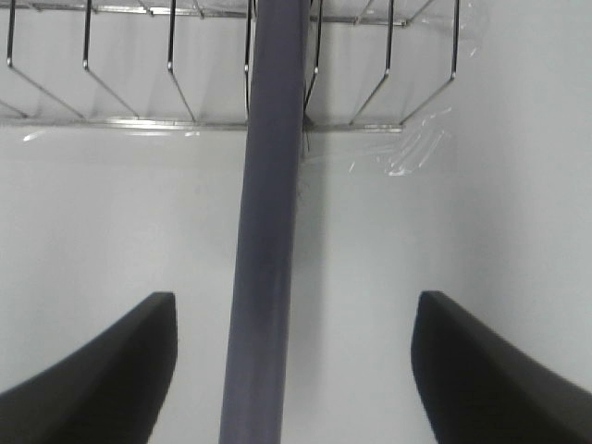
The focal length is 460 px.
**Tell me how much farther the gripper must advance to line up with the brush handle near (273, 185). Reply in plain English.**
0.128 metres from the fingertips.

**How far to the left or right of where the gripper is pointing is the brush handle near (273, 185)? Reply in plain English.**
My estimate is 0.009 metres to the left.

